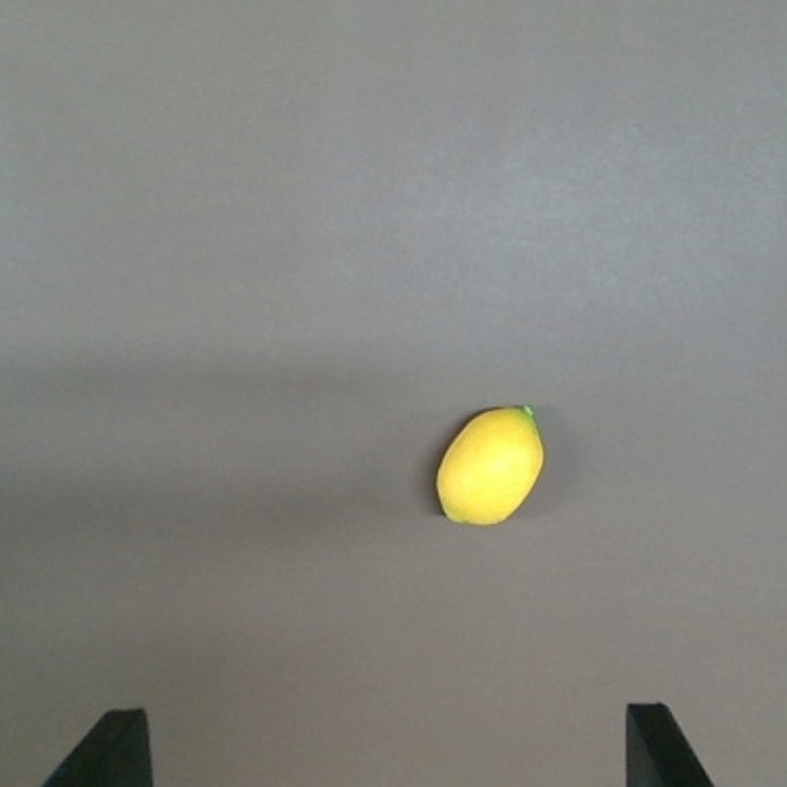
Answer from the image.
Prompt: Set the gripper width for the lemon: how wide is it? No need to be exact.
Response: approx. 7 cm

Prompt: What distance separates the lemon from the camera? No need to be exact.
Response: approx. 54 cm

